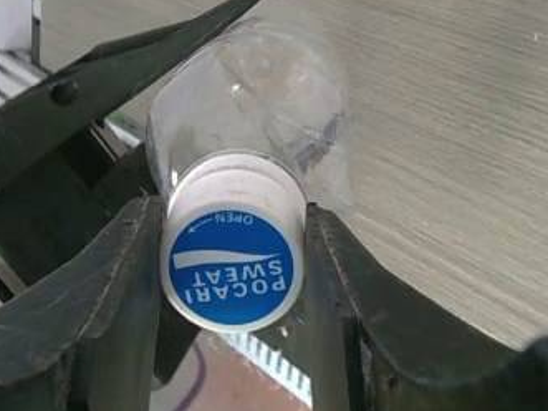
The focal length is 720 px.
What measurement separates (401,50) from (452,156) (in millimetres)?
68

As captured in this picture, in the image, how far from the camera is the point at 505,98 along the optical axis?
0.382m

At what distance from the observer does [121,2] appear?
0.582 m

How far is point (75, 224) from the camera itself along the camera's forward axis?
24.5 centimetres

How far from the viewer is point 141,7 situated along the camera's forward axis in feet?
1.856

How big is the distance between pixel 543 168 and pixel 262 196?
0.279 m

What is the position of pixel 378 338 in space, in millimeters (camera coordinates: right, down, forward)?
(11, 15, 81)

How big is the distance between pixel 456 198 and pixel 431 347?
0.353 metres

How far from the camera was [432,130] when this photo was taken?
418mm

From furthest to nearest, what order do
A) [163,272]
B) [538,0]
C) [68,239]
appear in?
[538,0], [68,239], [163,272]

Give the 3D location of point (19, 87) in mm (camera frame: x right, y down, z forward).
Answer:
(-267, -124, 730)

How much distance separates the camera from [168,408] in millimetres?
696

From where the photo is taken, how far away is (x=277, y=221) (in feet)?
0.452

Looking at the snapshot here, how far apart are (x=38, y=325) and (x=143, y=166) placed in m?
0.205

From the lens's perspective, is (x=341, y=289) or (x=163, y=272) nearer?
(x=341, y=289)

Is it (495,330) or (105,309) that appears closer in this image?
(105,309)

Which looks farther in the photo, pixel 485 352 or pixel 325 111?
pixel 325 111

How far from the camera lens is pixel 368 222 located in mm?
469

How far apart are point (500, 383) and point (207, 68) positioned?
0.531 ft

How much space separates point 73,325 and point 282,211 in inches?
2.44

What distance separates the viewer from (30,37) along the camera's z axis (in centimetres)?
73.1

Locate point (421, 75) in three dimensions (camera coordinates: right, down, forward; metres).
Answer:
(0.084, -0.076, 0.412)

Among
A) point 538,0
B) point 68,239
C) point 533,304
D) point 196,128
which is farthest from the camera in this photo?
point 533,304
